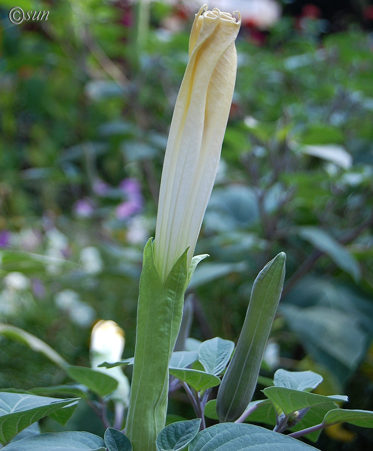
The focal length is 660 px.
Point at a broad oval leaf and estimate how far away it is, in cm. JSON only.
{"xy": [297, 398], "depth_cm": 23.3}
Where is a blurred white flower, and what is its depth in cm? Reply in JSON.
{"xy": [110, 354], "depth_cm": 31.1}
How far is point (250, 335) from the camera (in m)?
0.24
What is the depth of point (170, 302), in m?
0.23
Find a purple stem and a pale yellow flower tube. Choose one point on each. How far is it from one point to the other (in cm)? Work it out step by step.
Purple stem: pixel (195, 405), depth: about 25.8 cm
Pale yellow flower tube: pixel (197, 135), depth: about 23.2 cm
Difference across the image: about 10.1 cm
Depth difference = 25.8 - 23.2 = 2.6 cm
Total distance = sqrt(difference across the image^2 + depth difference^2) = sqrt(10.1^2 + 2.6^2) = 10.4 cm
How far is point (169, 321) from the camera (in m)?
0.23
